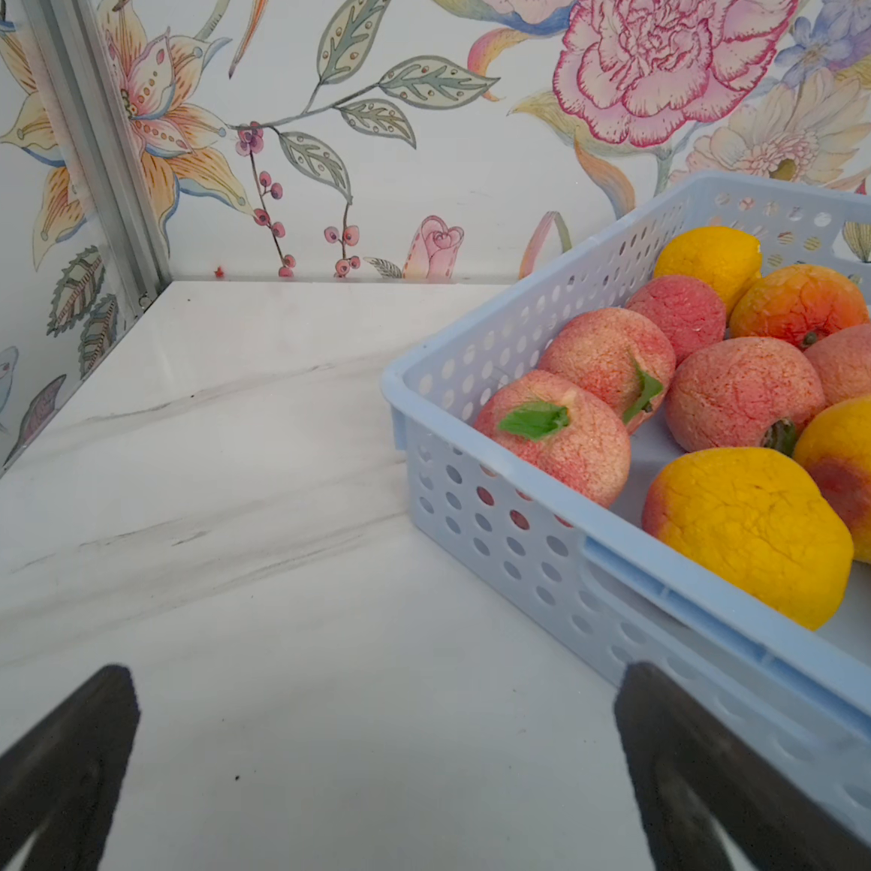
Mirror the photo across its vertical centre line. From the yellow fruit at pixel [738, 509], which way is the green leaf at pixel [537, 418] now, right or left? Right.
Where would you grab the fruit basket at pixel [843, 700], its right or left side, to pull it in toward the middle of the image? Left.
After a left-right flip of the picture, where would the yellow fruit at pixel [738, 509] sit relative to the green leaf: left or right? Left.
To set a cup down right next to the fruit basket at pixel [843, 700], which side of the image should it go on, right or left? Right.
